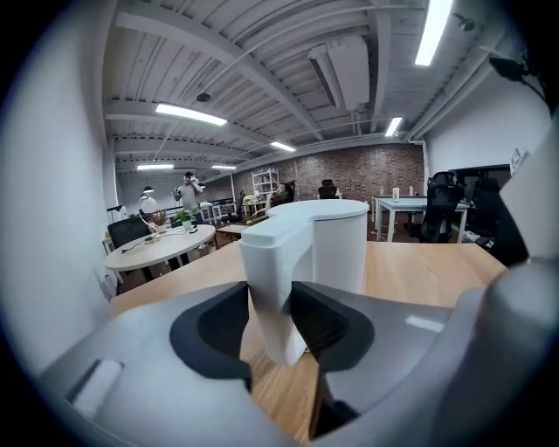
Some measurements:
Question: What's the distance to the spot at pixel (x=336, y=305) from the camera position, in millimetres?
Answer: 61

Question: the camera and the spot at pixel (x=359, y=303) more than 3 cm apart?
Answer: Yes.

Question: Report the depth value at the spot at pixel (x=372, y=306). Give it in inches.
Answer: 2

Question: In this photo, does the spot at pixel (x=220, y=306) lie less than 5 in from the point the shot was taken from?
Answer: Yes.

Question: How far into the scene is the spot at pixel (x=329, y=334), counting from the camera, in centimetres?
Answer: 6

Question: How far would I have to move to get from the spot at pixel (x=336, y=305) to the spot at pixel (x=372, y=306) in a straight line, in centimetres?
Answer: 2

